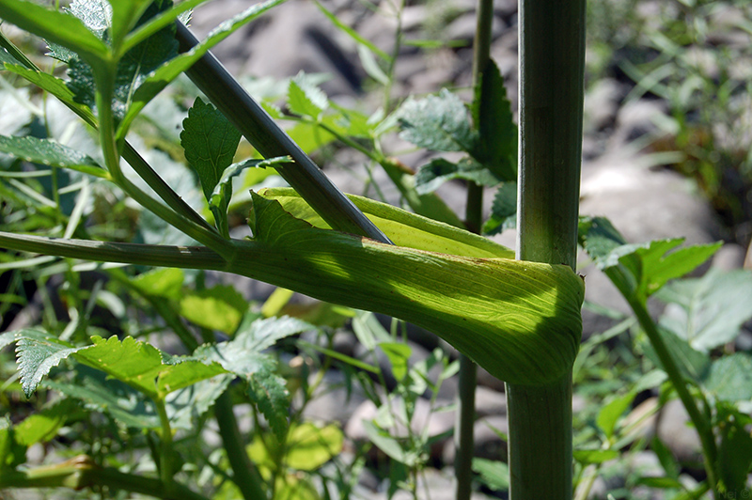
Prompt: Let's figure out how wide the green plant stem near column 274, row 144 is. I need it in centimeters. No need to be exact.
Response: 1

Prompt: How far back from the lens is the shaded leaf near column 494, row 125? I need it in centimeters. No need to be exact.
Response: 35

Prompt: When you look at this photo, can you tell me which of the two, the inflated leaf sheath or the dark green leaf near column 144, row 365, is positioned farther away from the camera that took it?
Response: dark green leaf

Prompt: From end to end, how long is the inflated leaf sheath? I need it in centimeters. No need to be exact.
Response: 10

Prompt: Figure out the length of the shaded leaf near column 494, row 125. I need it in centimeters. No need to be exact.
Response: 5

